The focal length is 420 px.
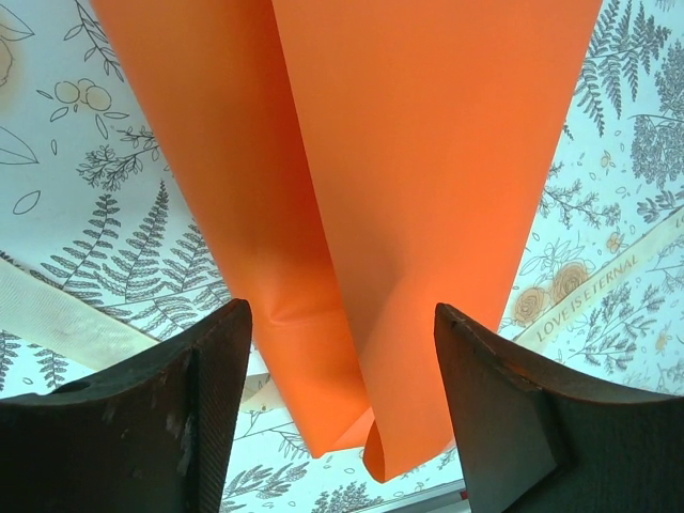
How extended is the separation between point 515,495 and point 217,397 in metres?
0.07

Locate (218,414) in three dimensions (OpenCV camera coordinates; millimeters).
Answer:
(-32, 41, 110)

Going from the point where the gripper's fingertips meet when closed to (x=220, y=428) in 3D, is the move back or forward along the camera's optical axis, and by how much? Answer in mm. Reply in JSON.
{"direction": "back", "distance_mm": 37}

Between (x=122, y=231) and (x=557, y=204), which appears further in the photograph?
(x=557, y=204)

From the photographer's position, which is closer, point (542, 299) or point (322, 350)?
point (322, 350)

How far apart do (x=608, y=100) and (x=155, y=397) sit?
328mm

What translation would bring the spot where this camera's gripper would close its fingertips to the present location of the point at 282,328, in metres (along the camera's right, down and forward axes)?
(-0.026, 0.014, 0.042)

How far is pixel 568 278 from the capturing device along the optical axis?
30.9 cm

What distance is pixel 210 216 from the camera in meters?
0.17

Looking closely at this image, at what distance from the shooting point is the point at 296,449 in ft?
0.81

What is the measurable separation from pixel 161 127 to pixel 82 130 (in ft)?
0.13

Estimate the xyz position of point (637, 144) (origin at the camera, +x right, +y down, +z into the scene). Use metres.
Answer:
(0.221, -0.083, 0.305)

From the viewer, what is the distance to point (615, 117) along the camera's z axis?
0.29 metres

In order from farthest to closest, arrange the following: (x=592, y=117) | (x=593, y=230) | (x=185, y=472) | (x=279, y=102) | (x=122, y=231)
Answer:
(x=593, y=230) > (x=592, y=117) > (x=122, y=231) > (x=279, y=102) > (x=185, y=472)

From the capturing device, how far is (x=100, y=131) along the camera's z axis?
169mm

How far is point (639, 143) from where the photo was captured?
1.005 ft

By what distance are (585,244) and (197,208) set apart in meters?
0.28

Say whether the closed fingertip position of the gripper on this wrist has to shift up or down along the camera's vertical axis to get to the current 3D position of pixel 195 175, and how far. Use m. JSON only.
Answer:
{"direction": "up", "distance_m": 0.050}

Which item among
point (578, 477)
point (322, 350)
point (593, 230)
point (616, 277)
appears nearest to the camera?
point (578, 477)

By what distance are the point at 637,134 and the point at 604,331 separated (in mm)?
158

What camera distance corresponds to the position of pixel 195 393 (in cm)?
9.4

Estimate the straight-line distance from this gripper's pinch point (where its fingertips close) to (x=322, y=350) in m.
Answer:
0.06

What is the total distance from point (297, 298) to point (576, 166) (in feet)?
0.72

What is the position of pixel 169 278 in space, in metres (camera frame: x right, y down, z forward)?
(-0.078, 0.010, 0.194)

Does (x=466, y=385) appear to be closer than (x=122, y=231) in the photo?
Yes

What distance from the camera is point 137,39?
140 millimetres

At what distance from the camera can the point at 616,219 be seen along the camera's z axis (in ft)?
1.03
